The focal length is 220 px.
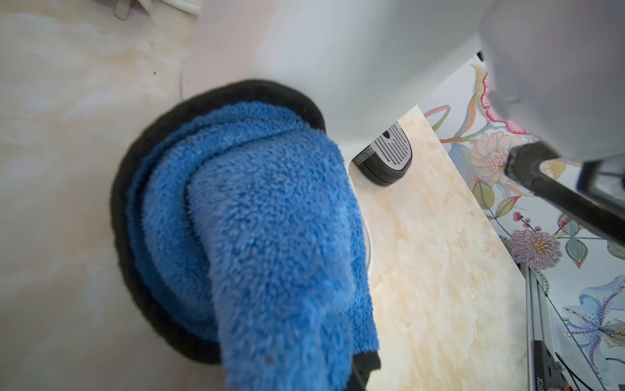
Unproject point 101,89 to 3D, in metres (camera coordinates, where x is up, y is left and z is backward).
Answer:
(0.055, 0.121, -0.127)

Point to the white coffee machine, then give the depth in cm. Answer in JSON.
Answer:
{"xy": [355, 67], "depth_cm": 8.2}

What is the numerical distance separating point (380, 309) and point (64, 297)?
0.193 m

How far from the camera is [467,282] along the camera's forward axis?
0.967 ft

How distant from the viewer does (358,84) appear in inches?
3.55

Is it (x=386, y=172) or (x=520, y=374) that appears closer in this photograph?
(x=386, y=172)

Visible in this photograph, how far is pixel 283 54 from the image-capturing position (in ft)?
0.229

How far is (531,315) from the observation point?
38.7 centimetres

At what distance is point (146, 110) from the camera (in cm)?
13.7

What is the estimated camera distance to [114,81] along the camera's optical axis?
13.3 centimetres

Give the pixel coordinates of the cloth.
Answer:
(264, 220)

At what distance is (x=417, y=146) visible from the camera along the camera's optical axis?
393 millimetres

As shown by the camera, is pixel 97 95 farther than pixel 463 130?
No

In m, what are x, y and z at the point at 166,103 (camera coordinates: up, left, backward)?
(0.055, 0.096, -0.147)

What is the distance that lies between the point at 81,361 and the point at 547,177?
0.712 feet

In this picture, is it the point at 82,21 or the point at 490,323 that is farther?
the point at 490,323

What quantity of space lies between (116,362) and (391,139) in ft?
0.935

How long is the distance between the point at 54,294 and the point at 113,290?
0.018 m

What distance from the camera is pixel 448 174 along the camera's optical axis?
0.426 metres
